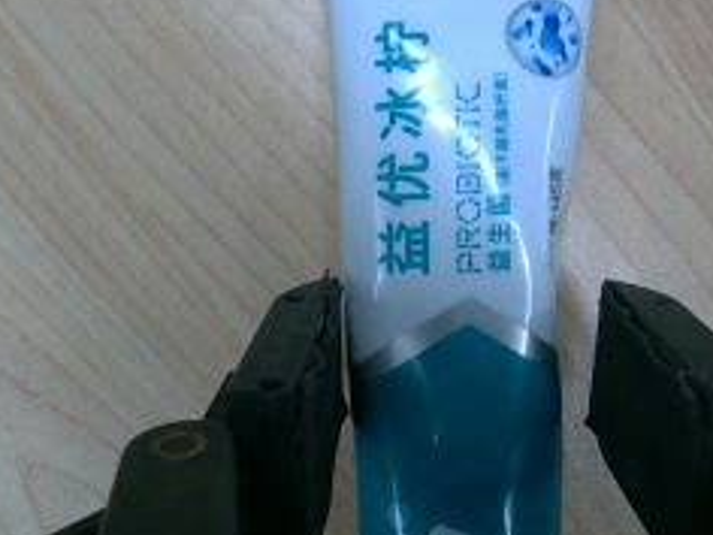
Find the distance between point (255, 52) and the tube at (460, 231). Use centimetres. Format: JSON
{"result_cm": 4.8}
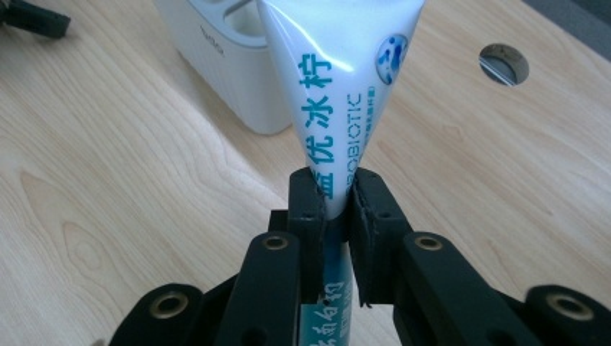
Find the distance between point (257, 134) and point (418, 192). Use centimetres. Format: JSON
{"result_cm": 14.2}
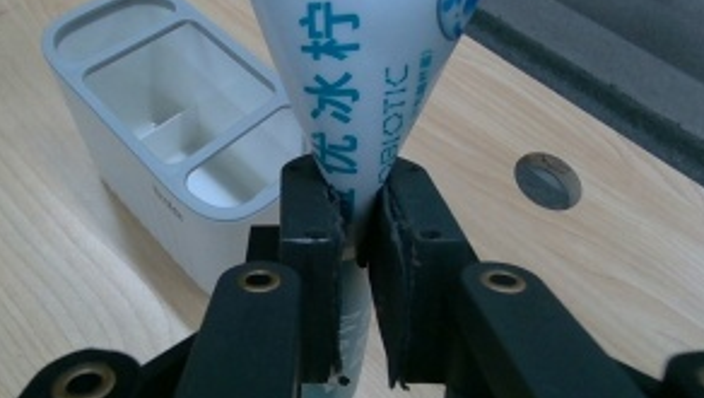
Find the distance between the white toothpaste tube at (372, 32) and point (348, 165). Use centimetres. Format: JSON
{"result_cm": 2.5}
